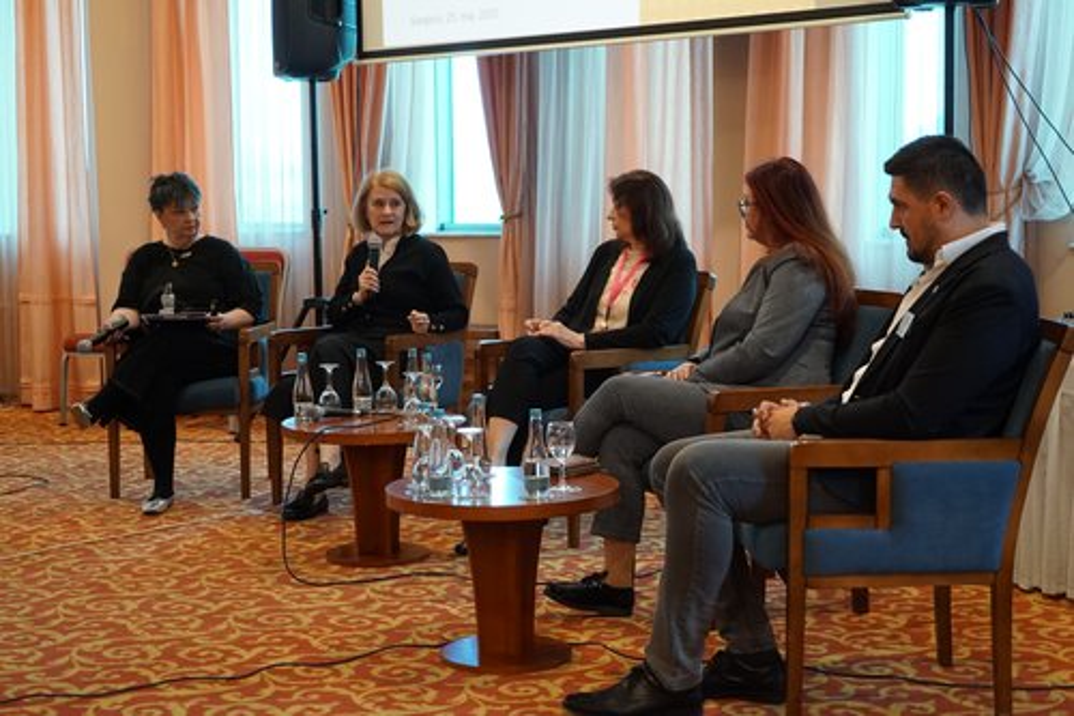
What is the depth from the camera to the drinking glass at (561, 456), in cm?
429.0
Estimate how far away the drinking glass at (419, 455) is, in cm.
434.8
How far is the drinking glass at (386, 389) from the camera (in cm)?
585.1
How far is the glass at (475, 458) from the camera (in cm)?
422.0
